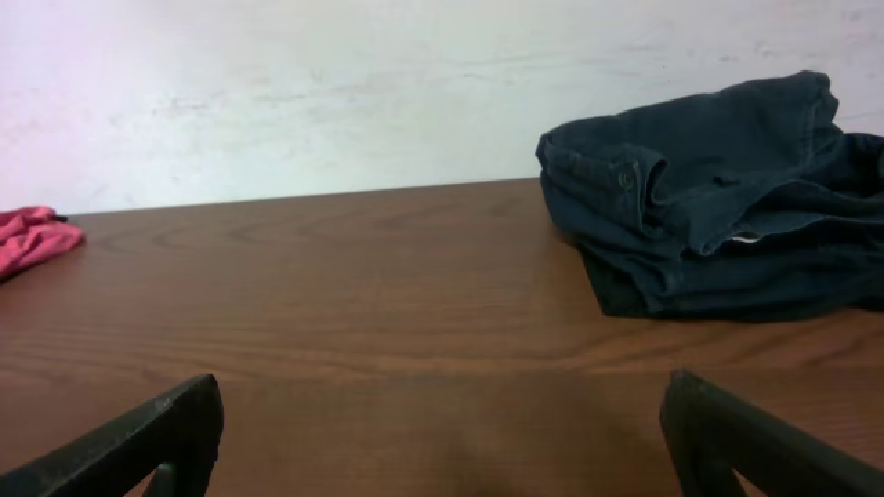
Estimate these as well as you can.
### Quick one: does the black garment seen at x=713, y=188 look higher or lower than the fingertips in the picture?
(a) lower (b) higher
(b) higher

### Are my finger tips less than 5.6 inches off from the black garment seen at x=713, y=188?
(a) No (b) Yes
(a) No

